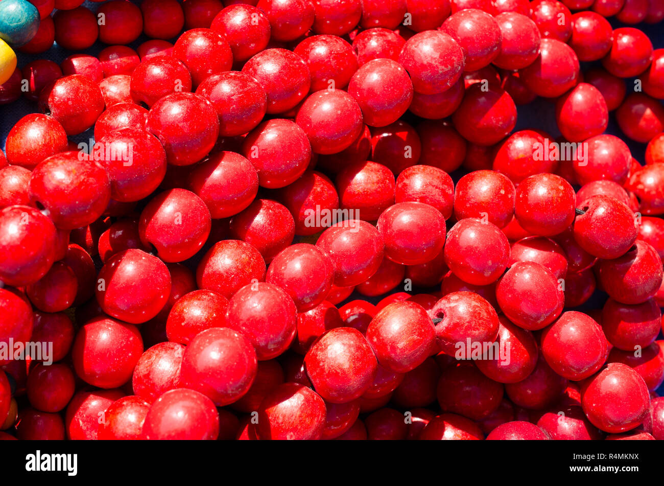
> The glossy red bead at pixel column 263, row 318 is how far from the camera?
0.217 m
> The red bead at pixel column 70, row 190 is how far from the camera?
0.214 m
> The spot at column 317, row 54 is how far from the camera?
0.261 m
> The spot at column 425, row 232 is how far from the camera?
0.242 m
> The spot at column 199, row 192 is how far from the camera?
0.238 m
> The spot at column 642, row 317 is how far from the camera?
0.266 m
